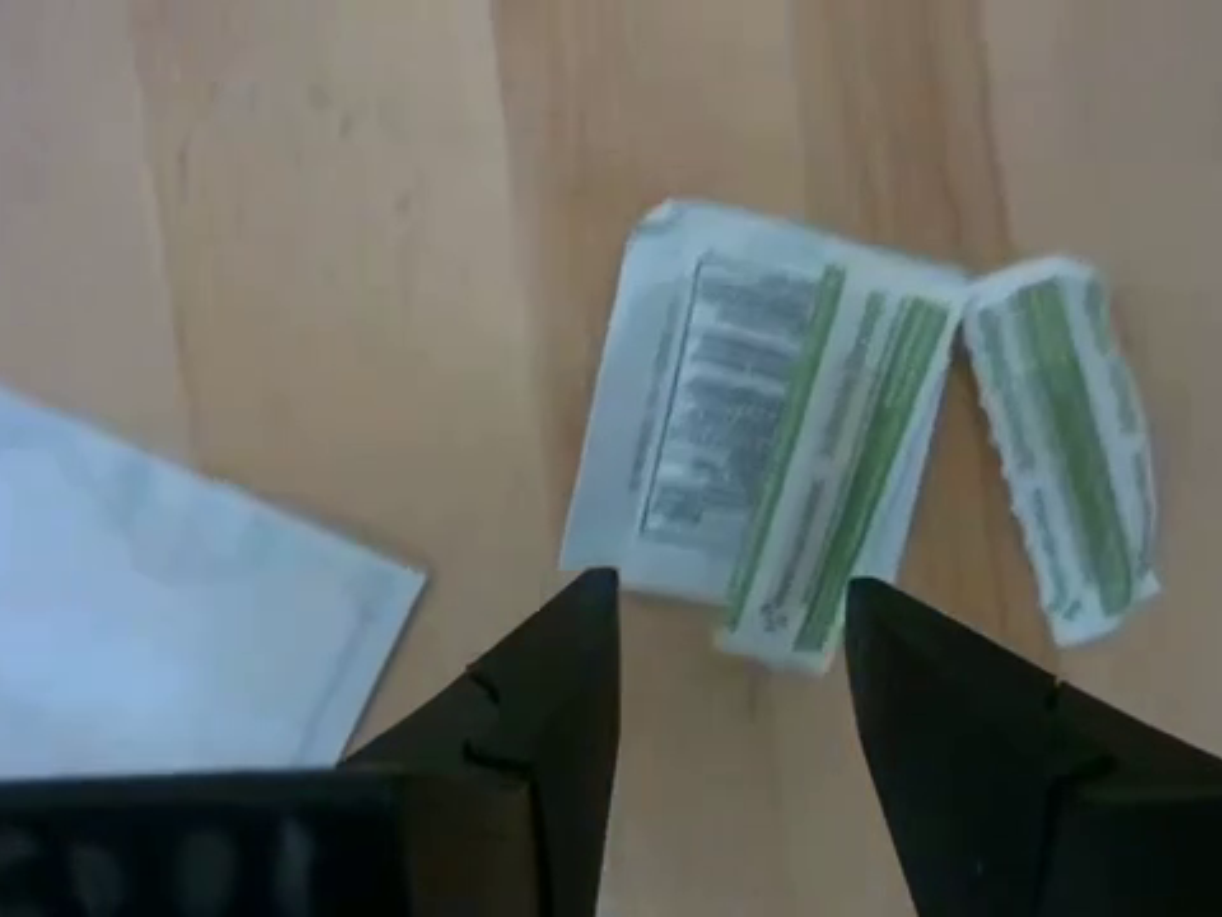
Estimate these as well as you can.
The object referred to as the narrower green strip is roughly 6.1 cm long.
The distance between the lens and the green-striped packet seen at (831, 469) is 12.4 cm.
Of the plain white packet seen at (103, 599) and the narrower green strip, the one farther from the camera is the narrower green strip.
